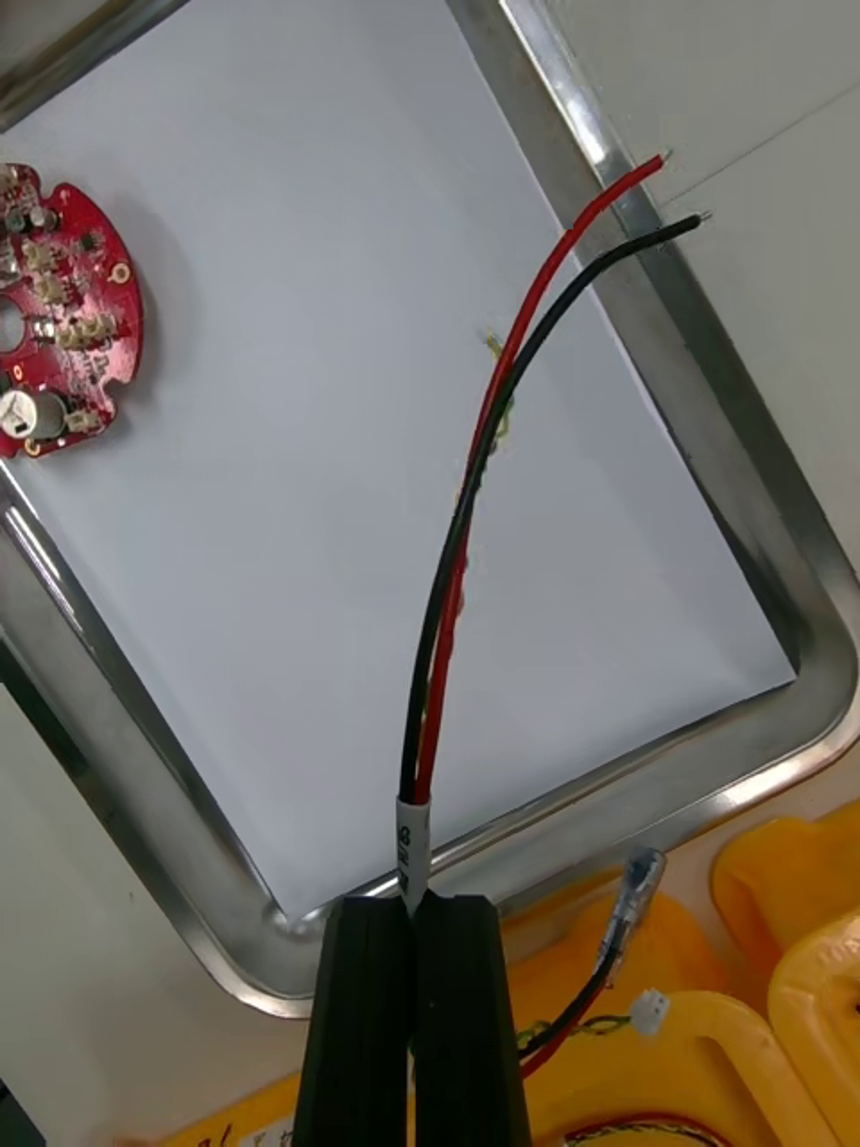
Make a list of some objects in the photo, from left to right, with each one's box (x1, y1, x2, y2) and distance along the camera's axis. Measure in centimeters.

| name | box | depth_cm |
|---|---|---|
| red circuit board | [0, 165, 143, 457] | 23.1 |
| metal tray | [0, 0, 860, 1018] | 24.8 |
| white paper sheet | [4, 0, 790, 912] | 23.5 |
| yellow plastic bin | [509, 896, 837, 1147] | 27.9 |

